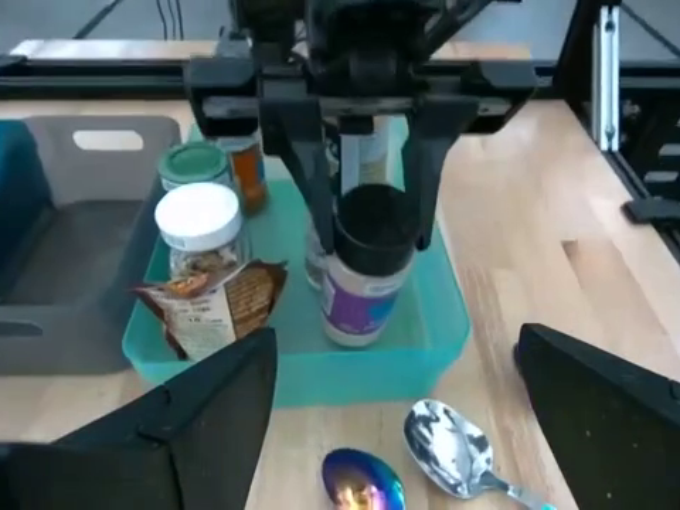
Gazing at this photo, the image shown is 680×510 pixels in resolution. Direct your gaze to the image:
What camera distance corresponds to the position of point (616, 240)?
38.5 centimetres

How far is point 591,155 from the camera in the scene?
47.2cm

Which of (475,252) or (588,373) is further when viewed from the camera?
(475,252)

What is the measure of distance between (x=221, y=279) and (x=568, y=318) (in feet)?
0.823

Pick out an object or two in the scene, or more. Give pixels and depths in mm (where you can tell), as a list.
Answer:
- teal tray (441, 333)
- brown snack packet (214, 301): 216 mm

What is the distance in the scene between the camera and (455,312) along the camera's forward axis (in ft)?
0.849

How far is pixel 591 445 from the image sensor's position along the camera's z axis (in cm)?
7.7

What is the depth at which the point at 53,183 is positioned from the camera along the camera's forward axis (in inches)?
16.05

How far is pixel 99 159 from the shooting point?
15.49 inches

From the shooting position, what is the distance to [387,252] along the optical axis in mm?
222

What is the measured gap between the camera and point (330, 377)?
252mm

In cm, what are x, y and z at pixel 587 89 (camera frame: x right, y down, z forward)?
(28.9, -19.3, 52.7)

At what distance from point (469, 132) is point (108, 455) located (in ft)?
0.932

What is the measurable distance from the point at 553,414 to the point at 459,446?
17.0 cm

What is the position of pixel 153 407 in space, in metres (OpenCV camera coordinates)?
(-0.027, 0.022, 0.067)

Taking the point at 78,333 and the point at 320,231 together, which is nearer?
the point at 320,231

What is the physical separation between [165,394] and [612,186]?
1.557ft

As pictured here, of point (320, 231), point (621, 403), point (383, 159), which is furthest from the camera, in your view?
point (383, 159)
